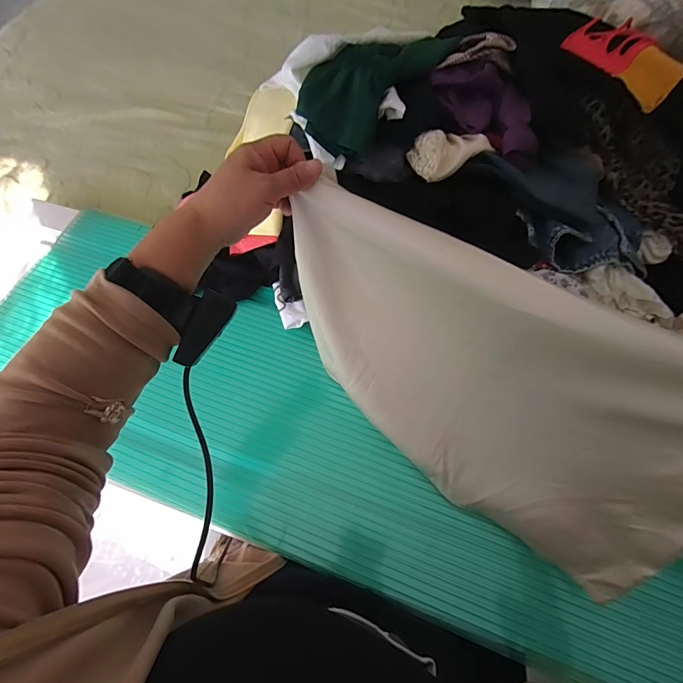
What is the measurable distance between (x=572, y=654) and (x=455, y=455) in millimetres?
427

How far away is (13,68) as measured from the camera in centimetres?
106.4

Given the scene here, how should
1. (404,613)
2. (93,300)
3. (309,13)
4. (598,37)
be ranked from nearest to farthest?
(93,300), (404,613), (598,37), (309,13)

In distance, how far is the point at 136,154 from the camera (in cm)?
89.7

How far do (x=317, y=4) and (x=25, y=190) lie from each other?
0.991 metres

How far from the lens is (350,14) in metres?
1.159

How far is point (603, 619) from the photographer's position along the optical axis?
580mm

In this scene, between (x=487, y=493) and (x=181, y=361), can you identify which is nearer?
(x=181, y=361)

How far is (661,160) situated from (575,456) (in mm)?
503

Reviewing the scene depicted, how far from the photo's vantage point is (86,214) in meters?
0.749

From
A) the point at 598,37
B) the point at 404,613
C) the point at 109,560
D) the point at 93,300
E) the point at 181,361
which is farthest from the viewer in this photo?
the point at 109,560

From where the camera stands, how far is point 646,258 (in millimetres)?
625

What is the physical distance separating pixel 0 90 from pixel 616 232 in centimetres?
147.9

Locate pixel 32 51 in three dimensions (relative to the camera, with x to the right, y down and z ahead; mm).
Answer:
(-891, -837, 1096)

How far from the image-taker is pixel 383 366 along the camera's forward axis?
0.460 m

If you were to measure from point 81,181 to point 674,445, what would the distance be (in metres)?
1.121

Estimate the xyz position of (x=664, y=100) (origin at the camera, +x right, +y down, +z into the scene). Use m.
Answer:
(0.442, -0.331, 0.520)

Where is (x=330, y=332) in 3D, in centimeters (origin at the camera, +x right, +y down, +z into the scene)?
(-1.3, -1.0, 45.3)

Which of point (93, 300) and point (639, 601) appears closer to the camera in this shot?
point (93, 300)

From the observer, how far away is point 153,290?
30.6 centimetres

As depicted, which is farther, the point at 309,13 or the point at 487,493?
the point at 309,13

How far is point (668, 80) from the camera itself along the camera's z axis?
1.672 ft

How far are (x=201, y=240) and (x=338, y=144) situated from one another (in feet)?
0.864
